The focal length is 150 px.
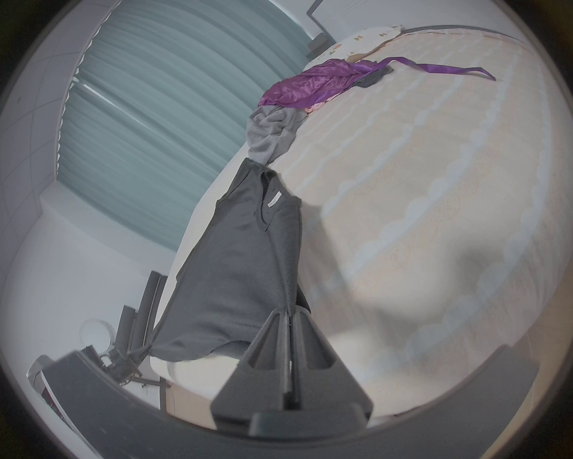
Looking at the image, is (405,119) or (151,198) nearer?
(405,119)

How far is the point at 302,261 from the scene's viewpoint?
16.6 centimetres

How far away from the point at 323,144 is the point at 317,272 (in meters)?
0.225

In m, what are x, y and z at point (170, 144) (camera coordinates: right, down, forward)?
(-1.216, -0.888, 1.261)

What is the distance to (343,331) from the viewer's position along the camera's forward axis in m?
0.103

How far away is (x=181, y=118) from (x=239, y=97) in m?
0.607

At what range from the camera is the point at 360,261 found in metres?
0.122

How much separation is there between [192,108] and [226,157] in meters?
0.618

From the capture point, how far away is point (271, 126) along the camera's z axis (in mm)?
347

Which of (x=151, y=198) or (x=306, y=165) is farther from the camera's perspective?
(x=151, y=198)

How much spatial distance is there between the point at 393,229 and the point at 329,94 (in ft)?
1.460

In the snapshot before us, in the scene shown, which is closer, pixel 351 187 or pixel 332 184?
pixel 351 187

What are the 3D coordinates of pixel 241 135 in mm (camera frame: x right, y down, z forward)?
(-444, -940, 1380)

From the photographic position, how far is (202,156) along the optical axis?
143.6cm

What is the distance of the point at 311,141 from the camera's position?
291mm

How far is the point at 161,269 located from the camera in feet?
6.580

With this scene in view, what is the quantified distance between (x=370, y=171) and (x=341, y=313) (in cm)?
14.8

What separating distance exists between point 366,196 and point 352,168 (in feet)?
0.175

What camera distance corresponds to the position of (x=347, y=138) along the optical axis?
8.38 inches

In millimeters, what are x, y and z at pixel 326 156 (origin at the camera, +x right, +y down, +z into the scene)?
(64, -115, 229)

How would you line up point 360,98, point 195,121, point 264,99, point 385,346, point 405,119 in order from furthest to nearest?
point 195,121 → point 264,99 → point 360,98 → point 405,119 → point 385,346

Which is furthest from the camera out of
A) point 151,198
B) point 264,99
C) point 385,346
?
point 151,198

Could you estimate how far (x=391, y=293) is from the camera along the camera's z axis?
94mm
